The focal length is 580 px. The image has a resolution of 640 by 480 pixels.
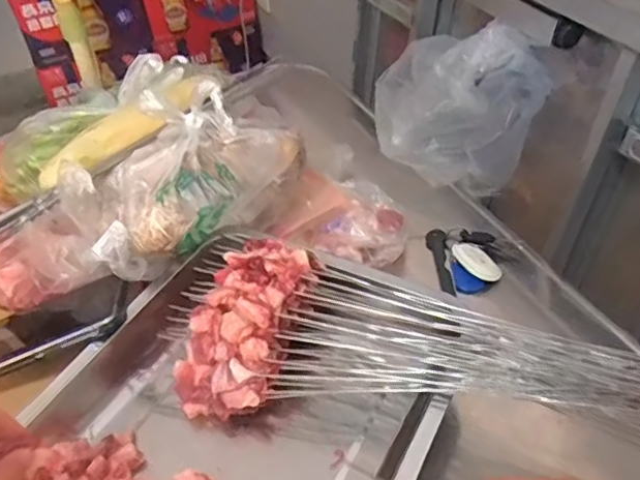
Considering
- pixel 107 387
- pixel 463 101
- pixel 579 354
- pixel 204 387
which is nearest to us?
pixel 579 354

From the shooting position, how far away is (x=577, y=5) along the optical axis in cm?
57.1

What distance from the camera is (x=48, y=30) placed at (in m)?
1.417

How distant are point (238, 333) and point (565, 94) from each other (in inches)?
19.33

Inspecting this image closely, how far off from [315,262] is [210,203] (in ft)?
0.332

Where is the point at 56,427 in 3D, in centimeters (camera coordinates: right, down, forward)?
(-20.1, 14.3, 45.1)

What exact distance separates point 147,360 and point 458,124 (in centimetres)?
37.8

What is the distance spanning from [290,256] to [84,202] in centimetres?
17.1

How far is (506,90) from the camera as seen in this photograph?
0.584m

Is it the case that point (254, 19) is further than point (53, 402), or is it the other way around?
point (254, 19)

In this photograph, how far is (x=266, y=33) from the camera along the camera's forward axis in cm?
160.1

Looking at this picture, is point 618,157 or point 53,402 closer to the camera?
point 53,402

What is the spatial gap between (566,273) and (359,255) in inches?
10.62

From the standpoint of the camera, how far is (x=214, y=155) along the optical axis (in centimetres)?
53.4

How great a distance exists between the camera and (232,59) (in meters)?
1.651

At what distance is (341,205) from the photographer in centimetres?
59.3

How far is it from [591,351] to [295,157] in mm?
303

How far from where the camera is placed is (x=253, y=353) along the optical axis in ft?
1.387

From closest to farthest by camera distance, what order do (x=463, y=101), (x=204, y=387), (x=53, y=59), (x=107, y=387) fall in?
(x=204, y=387) < (x=107, y=387) < (x=463, y=101) < (x=53, y=59)

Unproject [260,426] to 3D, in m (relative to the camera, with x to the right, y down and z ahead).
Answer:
(-0.047, 0.145, 0.456)

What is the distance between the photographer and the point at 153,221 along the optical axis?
0.472 metres

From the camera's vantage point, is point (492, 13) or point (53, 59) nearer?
point (492, 13)

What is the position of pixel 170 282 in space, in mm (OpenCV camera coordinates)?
(-134, 38, 528)
